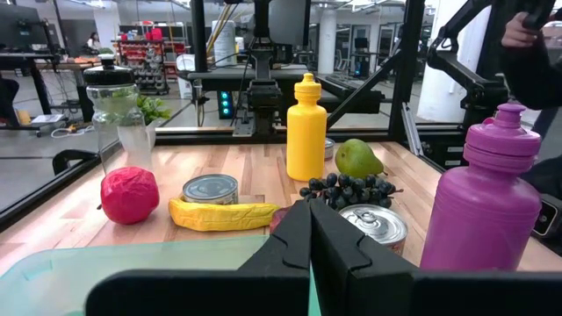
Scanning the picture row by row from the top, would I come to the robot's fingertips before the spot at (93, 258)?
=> yep
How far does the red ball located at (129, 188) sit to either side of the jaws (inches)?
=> 8.6 left
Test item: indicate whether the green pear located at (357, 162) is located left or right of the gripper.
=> right
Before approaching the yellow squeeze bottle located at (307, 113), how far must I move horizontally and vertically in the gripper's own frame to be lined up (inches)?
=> 1.2 right / 1.4 down
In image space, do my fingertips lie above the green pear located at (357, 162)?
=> nope
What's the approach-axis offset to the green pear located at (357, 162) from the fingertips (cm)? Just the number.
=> 39.6
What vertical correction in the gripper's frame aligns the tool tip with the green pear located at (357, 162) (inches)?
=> 5.0 down
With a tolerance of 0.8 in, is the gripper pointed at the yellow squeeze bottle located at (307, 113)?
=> nope
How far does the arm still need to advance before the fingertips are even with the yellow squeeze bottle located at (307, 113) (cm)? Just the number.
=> 39.5
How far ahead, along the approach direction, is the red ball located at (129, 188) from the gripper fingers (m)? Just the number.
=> 0.248
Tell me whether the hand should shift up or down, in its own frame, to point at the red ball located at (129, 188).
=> down
